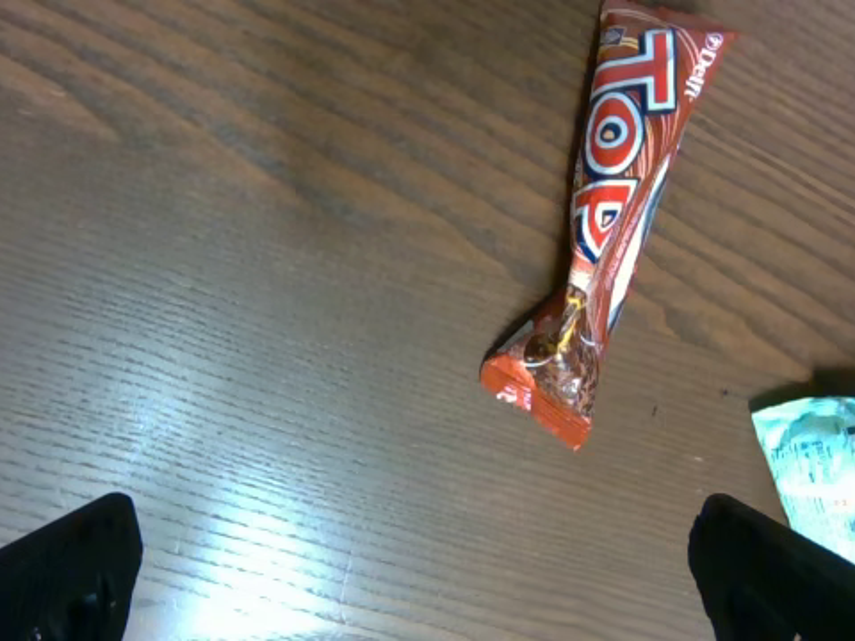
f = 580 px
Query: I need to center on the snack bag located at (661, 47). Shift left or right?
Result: Hmm, right.
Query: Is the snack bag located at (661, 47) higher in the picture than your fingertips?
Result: Yes.
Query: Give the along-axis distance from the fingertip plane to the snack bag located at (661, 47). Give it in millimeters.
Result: Roughly 167 mm.
